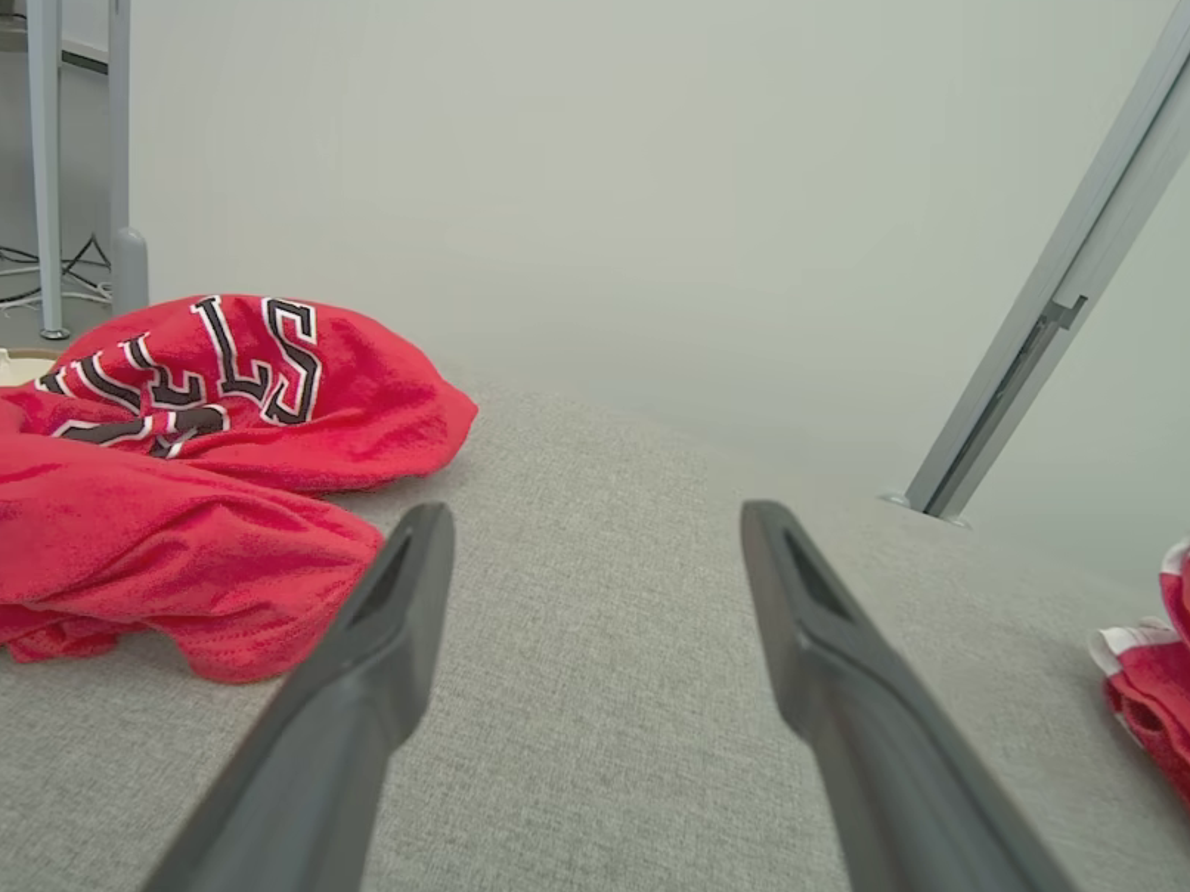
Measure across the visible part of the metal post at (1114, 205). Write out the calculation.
Physical span: about 7.0 cm
Opposite edges: (1079, 186), (1144, 222)
Span in the image = sqrt((1144 - 1079)^2 + (222 - 186)^2) = 74 px
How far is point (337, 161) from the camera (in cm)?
76.4
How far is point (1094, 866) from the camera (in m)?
0.246
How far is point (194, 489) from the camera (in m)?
0.213
